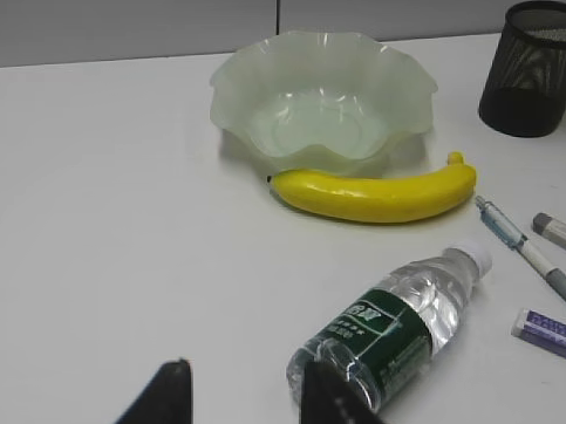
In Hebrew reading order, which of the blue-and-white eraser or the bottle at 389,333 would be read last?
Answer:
The bottle
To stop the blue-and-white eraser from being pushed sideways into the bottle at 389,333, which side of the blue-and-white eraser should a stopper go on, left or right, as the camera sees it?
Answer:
Left
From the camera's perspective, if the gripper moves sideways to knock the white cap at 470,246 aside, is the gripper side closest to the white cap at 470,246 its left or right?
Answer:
Right
